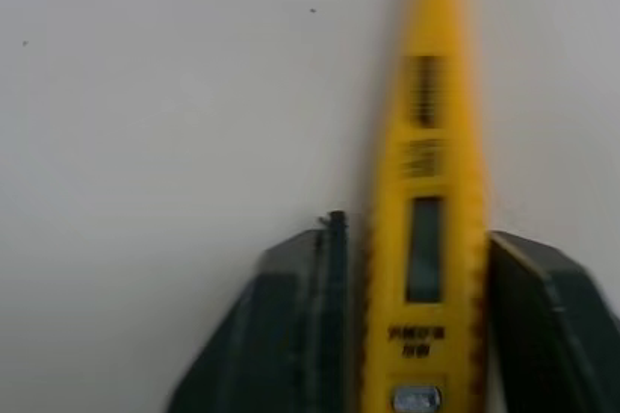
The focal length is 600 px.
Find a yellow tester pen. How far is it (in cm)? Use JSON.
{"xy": [424, 316], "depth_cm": 8.5}
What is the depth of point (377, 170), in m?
0.10
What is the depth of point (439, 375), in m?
0.08
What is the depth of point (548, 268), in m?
0.08
